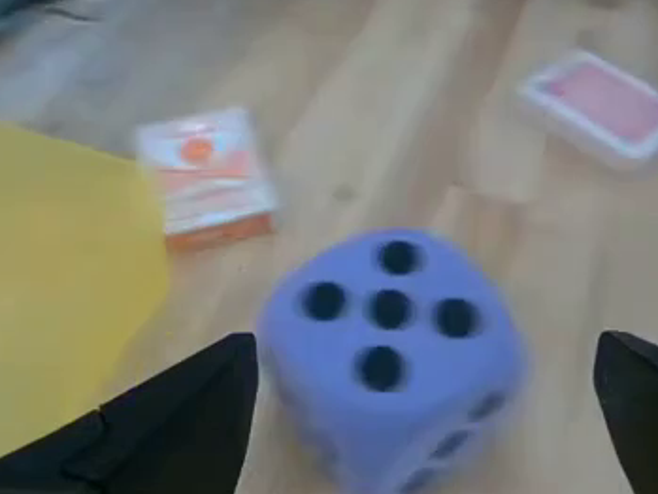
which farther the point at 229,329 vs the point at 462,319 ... The point at 229,329.
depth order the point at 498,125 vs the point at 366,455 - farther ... The point at 498,125.
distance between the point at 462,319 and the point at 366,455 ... 55 millimeters.
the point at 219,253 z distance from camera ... 335 millimeters.
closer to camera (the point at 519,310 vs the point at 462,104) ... The point at 519,310.
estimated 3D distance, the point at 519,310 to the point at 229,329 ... 145 millimeters.
